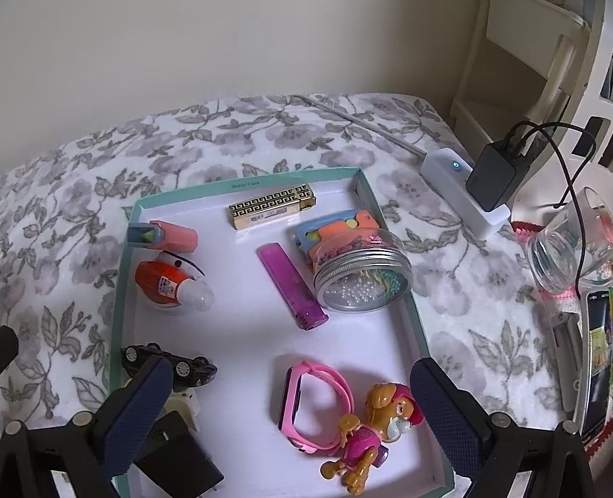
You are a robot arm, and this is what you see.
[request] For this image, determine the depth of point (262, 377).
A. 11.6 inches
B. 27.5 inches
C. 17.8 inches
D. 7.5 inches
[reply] D
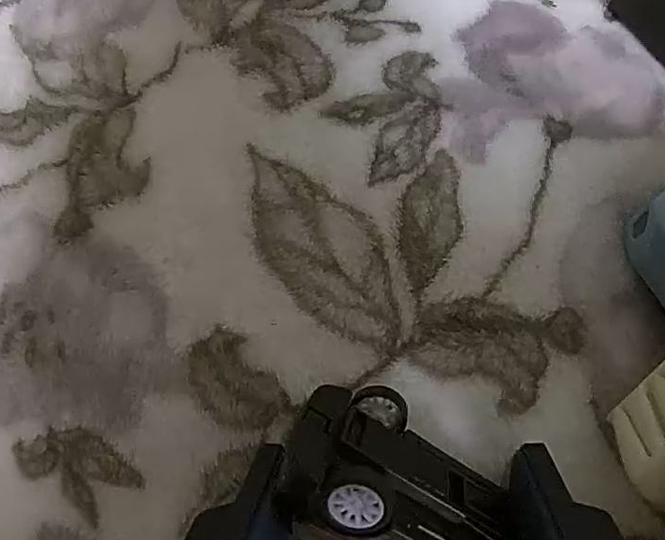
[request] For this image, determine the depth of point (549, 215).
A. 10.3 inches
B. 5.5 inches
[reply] B
